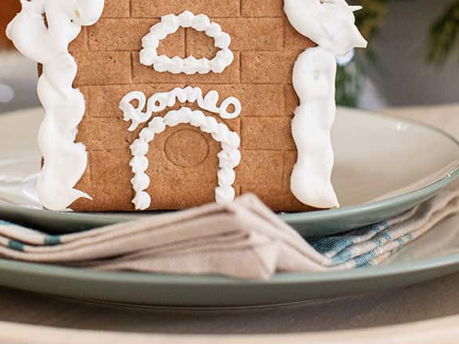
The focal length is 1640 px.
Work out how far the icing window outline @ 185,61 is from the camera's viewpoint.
58.9cm

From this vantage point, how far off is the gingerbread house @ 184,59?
59.0cm

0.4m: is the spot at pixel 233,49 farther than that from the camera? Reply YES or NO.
YES

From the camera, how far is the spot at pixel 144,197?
59.6cm

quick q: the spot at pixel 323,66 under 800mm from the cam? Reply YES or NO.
YES

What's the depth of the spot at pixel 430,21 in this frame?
86.1cm

